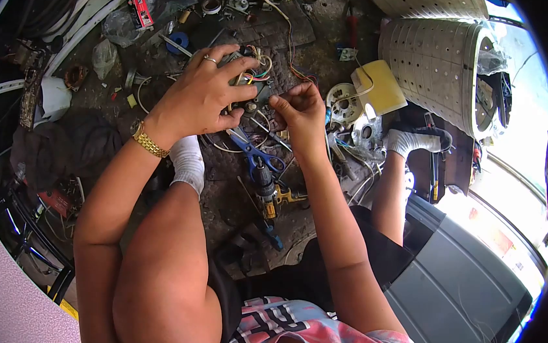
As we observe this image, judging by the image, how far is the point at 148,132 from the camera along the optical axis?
20.3 cm

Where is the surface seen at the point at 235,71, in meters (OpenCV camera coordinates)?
(-0.044, -0.123, 0.221)

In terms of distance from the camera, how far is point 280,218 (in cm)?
65.7

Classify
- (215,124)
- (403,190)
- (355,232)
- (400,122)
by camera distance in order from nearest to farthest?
(215,124), (355,232), (403,190), (400,122)

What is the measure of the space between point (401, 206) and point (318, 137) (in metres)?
0.365

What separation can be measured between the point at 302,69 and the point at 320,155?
1.041 feet

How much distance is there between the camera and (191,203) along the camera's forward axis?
1.075ft

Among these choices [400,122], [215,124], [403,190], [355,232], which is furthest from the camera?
[400,122]

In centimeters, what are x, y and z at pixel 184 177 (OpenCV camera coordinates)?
(-18.4, 1.1, 38.4)

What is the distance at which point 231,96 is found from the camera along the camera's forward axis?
0.760 ft

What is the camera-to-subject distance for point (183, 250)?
196mm

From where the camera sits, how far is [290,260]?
2.459 feet

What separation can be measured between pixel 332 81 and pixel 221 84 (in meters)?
0.402

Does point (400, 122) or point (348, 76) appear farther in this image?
point (400, 122)

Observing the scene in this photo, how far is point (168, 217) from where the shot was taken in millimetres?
237

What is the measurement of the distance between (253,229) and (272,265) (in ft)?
0.789

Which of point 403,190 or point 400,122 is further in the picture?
point 400,122

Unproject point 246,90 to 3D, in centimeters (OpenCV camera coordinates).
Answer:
(-3.3, -10.2, 23.7)

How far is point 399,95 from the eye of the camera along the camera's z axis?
408 mm

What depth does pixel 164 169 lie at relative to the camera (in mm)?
461

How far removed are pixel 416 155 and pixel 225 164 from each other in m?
0.729

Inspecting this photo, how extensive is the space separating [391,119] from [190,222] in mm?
689

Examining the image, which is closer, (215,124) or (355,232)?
(215,124)
